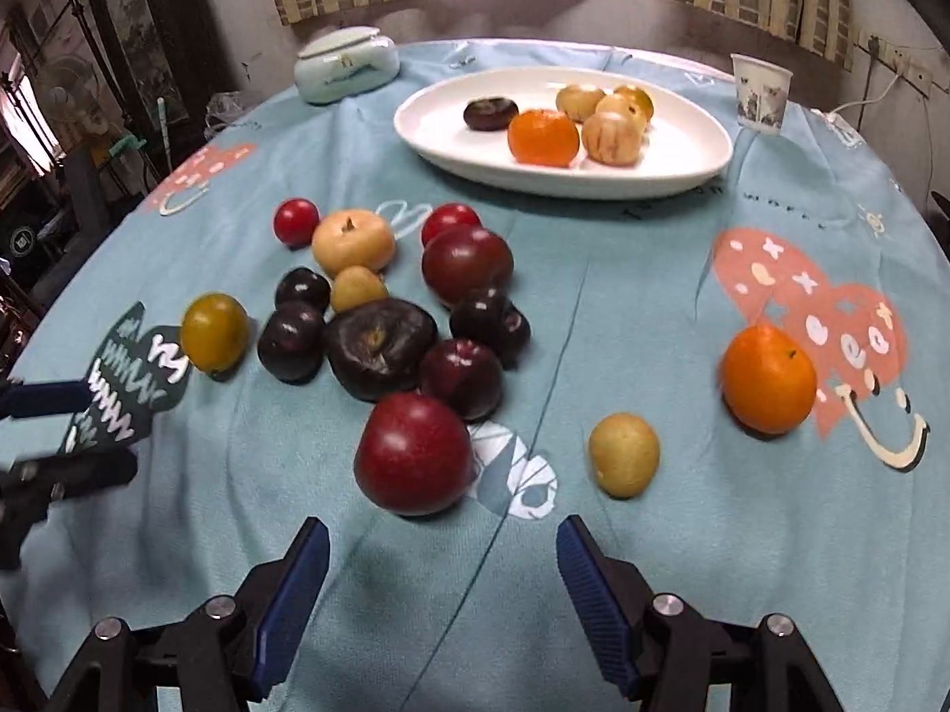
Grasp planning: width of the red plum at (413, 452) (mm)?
38 mm
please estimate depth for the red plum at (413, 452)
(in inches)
4.8 in
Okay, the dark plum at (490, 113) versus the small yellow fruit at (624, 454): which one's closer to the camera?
the small yellow fruit
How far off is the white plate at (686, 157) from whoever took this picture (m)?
0.221 m
